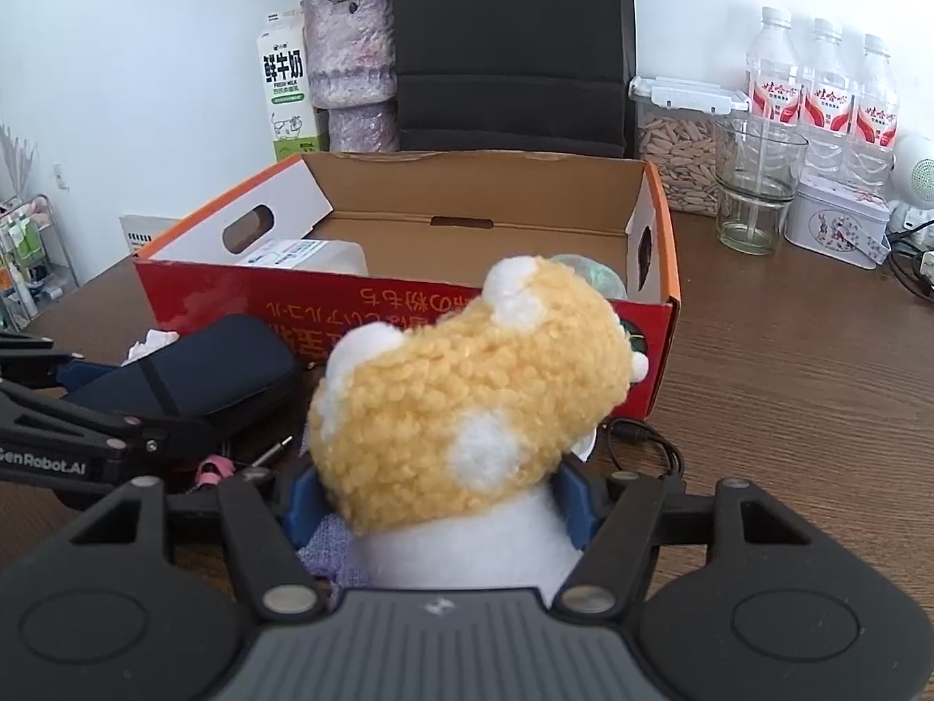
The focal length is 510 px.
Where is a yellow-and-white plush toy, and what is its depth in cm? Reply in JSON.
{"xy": [441, 430], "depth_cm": 10.1}
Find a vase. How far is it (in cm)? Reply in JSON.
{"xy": [346, 26], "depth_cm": 50.0}
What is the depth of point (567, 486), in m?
0.103
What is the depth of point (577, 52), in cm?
42.0
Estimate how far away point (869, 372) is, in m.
0.248
